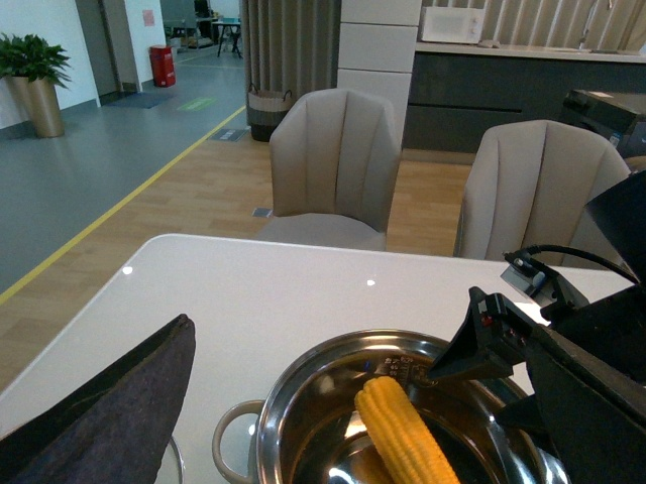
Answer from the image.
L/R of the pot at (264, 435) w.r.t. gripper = left
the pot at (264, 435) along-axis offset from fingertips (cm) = 13
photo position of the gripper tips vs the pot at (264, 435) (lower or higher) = higher
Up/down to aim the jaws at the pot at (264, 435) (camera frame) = down
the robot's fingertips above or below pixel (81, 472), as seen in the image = above
